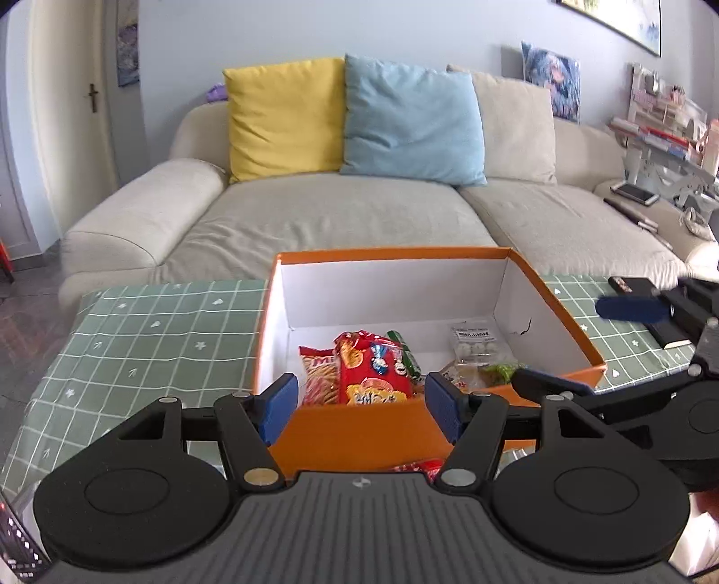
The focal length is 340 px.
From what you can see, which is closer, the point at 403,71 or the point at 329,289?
the point at 329,289

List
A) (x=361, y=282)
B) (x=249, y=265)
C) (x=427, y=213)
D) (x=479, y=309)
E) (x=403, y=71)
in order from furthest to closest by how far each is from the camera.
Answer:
(x=403, y=71)
(x=427, y=213)
(x=249, y=265)
(x=479, y=309)
(x=361, y=282)

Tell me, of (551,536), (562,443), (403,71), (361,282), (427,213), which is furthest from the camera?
(403,71)

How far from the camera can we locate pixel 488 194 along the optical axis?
34.01 inches

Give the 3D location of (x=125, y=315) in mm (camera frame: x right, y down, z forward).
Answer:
(-378, 24, 442)

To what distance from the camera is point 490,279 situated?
0.413 metres

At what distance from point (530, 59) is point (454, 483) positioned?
1.541 meters

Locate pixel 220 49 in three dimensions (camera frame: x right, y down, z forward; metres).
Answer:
(-0.560, -0.998, 0.967)

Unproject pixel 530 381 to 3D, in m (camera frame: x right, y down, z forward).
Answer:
(0.090, 0.043, 0.158)

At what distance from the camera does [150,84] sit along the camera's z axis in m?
0.997

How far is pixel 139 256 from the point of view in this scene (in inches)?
22.97

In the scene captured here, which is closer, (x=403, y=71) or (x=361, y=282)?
(x=361, y=282)

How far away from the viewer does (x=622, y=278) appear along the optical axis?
1.750 ft

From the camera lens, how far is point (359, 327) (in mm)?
431

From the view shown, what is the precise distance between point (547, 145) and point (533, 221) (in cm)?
49.7

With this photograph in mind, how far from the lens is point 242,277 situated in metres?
0.552

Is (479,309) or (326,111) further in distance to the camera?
(326,111)

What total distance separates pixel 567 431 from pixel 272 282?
286 millimetres

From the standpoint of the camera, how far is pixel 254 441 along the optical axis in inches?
2.88

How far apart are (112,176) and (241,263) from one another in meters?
2.487

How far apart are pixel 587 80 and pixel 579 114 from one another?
19.3 cm

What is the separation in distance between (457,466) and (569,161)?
4.719ft

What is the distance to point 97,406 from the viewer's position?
300 mm
